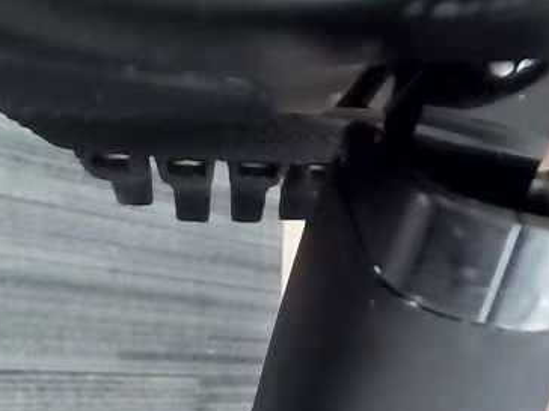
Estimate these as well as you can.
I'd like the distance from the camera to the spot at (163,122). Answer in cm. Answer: 7.4 centimetres
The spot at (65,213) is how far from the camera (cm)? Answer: 51.5 centimetres
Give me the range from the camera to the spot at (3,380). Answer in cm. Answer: 43.3 centimetres
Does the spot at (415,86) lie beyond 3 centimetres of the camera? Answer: yes
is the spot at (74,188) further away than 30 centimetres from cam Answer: yes
